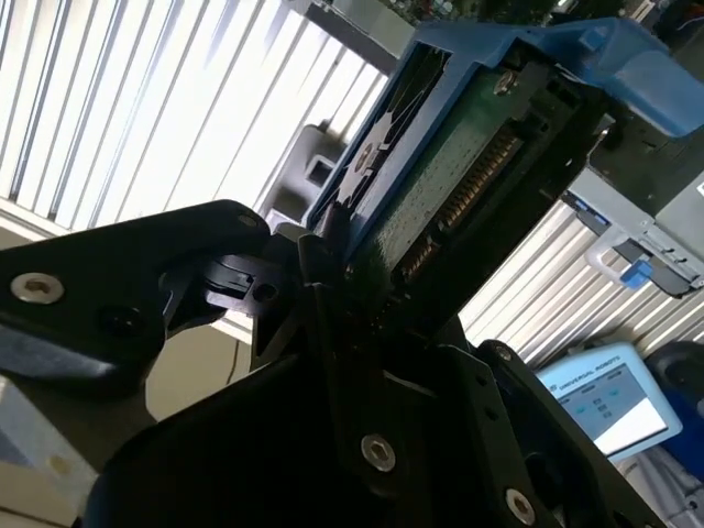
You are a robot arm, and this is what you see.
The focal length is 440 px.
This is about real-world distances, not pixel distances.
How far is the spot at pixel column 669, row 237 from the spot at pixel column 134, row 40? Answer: 18.0 inches.
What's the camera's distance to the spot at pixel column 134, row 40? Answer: 15.2 inches.
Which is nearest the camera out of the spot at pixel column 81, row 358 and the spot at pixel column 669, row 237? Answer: The spot at pixel column 81, row 358.
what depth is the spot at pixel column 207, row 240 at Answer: 3.8 inches.
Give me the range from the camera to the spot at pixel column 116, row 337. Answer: 2.6 inches.
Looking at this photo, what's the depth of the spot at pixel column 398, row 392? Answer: 3.7 inches.
